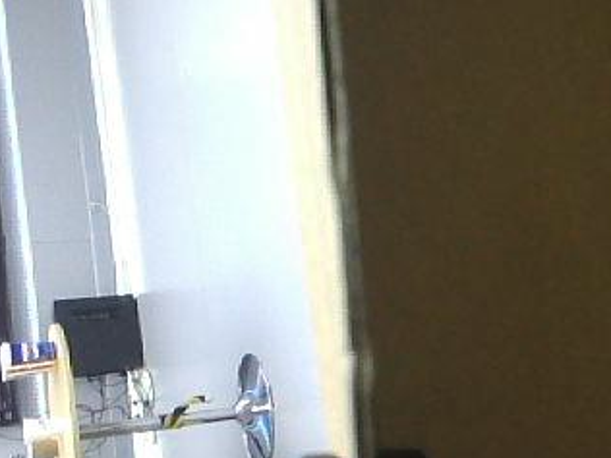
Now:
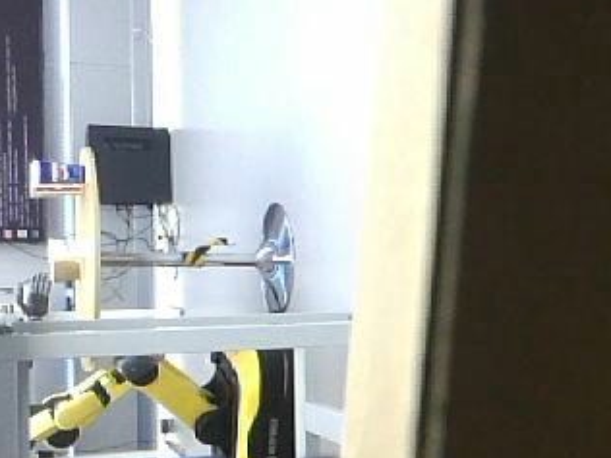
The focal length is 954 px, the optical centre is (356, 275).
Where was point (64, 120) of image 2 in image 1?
[30, 300]
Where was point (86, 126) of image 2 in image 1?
[51, 302]
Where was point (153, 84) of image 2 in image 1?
[114, 253]
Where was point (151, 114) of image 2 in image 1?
[115, 283]
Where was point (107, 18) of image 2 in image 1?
[63, 195]
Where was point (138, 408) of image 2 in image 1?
out of view
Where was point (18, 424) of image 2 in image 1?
out of view
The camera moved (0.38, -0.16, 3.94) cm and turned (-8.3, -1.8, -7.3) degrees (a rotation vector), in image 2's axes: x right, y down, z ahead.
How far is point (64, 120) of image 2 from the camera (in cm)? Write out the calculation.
In image 1: (30, 300)
Lens distortion: small
Without the rotation = (30, 300) rotated by (8.3, 1.8, 7.3) degrees = (68, 122)
Disparity in x = 68 − 64 = 4 px, too small to triangulate
Depth by eye ≈ 504.3 cm
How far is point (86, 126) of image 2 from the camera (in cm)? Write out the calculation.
In image 1: (51, 302)
Lens distortion: small
Without the rotation = (51, 302) rotated by (8.3, 1.8, 7.3) degrees = (89, 127)
Disparity in x = 89 − 86 = 3 px, too small to triangulate
Depth by eye ≈ 508.7 cm
